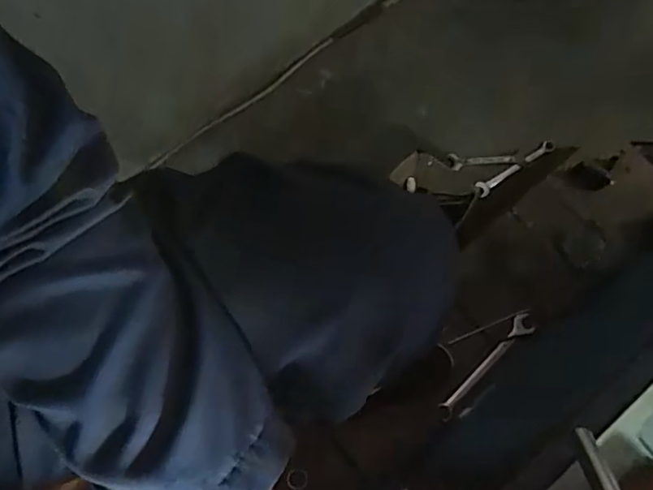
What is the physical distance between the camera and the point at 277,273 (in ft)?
1.15

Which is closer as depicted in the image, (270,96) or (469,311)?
(469,311)

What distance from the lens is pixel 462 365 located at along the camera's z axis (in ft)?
2.84

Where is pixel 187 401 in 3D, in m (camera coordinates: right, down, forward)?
(-0.070, 0.079, 0.297)

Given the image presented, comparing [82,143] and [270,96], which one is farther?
[270,96]

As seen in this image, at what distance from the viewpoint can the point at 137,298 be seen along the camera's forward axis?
0.30 metres

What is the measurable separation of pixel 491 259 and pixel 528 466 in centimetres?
44.8

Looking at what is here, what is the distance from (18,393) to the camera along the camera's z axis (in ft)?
0.99

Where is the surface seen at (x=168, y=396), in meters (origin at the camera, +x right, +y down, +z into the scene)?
(-0.079, 0.076, 0.293)

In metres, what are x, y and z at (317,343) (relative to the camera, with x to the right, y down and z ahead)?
(-0.005, 0.059, 0.348)

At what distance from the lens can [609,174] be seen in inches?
36.74

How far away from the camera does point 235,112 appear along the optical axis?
3.490ft

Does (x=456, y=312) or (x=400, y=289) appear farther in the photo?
(x=456, y=312)

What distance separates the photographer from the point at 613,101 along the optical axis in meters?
1.32

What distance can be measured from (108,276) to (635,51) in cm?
127.5

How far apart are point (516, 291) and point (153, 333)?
2.321 ft

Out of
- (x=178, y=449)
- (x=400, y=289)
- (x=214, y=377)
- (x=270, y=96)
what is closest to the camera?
(x=178, y=449)

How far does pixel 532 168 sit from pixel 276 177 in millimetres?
784

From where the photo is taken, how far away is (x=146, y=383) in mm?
291

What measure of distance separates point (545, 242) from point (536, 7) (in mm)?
547

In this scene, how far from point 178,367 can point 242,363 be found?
36 mm

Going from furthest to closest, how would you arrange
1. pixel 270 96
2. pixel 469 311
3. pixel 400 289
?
pixel 270 96 → pixel 469 311 → pixel 400 289

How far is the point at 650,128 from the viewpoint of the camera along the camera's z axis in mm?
1344
